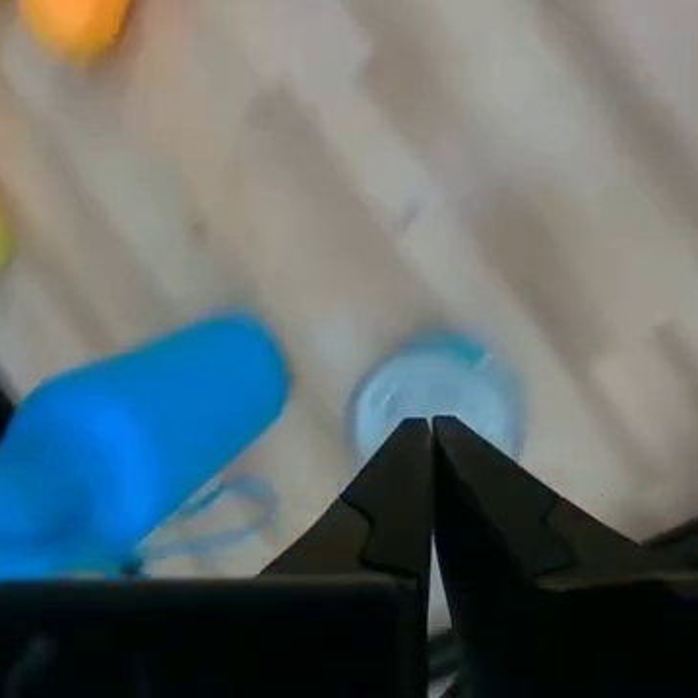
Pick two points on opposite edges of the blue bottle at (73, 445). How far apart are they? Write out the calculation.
Physical size ≈ 7.0 cm
Endpoints: (30, 395), (148, 534)
Size in pixels = √((148 − 30)² + (534 − 395)²) = 182 px
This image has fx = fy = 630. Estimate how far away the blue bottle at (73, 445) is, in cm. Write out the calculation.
Depth = focal length × physical size / size in pixels = 630 × 7.0 / 182 = 24.2 cm
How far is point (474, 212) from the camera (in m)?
0.309
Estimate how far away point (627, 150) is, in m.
0.284
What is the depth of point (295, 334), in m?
0.350
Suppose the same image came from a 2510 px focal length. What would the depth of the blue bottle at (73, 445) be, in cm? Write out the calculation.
Depth = focal length × physical size / size in pixels = 2510 × 7.0 / 182 = 96.5 cm
